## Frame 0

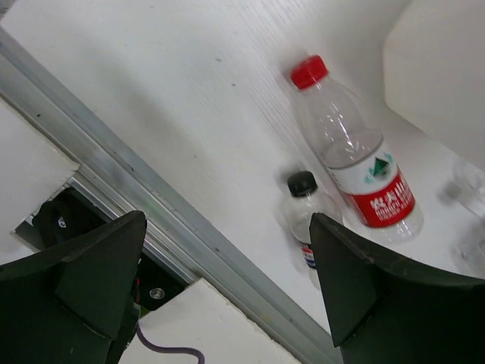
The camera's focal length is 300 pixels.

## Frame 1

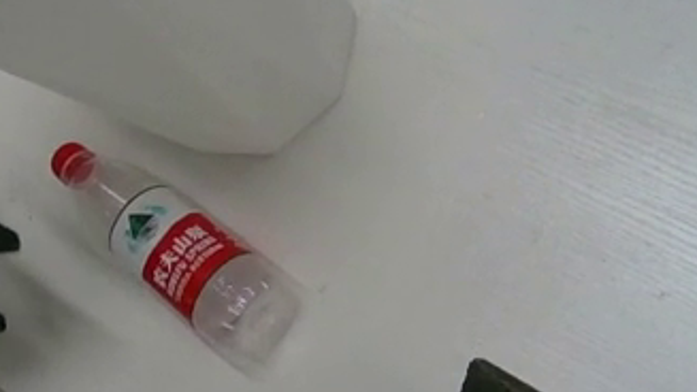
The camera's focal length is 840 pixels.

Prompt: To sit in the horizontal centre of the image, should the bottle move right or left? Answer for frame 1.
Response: right

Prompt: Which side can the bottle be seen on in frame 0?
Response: right

